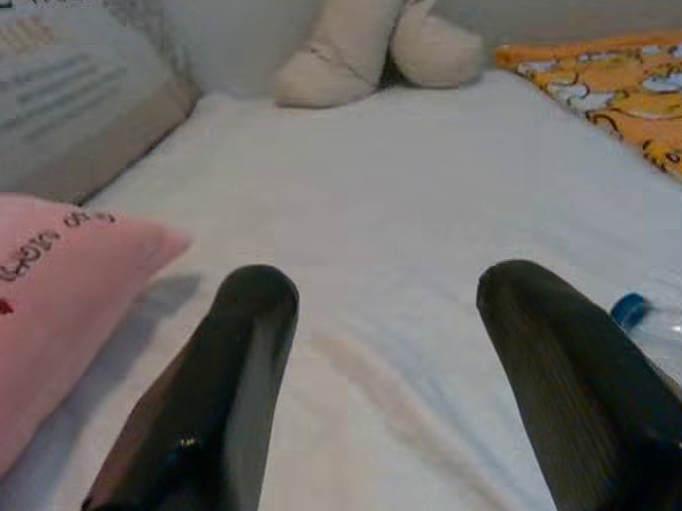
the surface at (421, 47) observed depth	101.6 cm
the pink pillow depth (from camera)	31.8 cm
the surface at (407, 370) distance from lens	35.9 cm
